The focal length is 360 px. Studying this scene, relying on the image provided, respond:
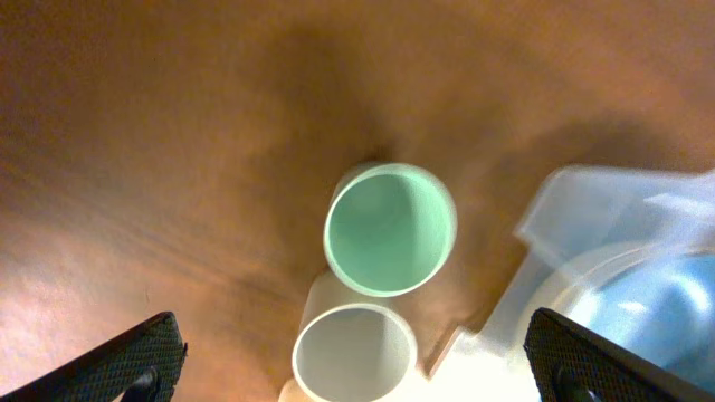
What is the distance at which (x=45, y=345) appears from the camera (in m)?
0.291

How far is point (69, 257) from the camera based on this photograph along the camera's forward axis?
0.909 ft

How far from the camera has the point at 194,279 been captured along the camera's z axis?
0.293m

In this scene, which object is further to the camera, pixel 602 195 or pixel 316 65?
pixel 602 195

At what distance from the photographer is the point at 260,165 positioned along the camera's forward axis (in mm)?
278

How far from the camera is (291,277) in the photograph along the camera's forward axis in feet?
0.992

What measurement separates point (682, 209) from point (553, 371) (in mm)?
355

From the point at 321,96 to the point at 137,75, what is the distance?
129 mm

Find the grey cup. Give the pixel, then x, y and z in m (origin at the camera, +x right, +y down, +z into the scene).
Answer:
[356,356], at (-0.002, 0.116, 0.271)

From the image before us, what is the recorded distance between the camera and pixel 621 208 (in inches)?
12.73

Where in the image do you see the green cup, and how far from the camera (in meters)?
[390, 228], 0.298 meters

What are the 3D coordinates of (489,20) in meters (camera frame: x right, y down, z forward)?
(0.099, -0.137, 0.272)

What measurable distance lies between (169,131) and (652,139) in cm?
39.7

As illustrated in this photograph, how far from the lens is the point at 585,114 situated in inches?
11.76

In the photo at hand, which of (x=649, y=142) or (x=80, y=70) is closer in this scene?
(x=80, y=70)

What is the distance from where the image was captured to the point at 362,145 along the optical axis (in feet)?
0.930

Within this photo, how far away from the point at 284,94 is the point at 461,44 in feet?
0.458

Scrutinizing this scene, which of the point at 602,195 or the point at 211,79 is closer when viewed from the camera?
the point at 211,79

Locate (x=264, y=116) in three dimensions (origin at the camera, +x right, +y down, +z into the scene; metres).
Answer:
(-0.071, -0.063, 0.270)
